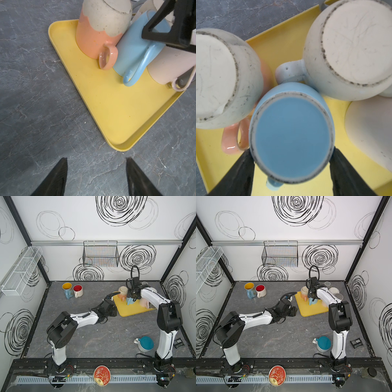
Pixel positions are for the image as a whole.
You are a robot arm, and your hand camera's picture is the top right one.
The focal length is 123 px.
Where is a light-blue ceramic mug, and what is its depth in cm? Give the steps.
Location: (291, 133)
Edges: (250, 143), (333, 122)
Apparent span = √((333 − 250)² + (143 − 122)²) = 86 px
Real span ≈ 5.6 cm
Distance = focal length × real span / apparent span = 123 × 5.6 / 86 = 8.0 cm
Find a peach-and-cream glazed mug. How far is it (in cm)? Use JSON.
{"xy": [199, 76], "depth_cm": 9.4}
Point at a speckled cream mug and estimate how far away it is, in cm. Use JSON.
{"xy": [361, 42], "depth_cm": 9.3}
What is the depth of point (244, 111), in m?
0.108
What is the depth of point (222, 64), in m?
0.094
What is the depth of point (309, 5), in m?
0.200
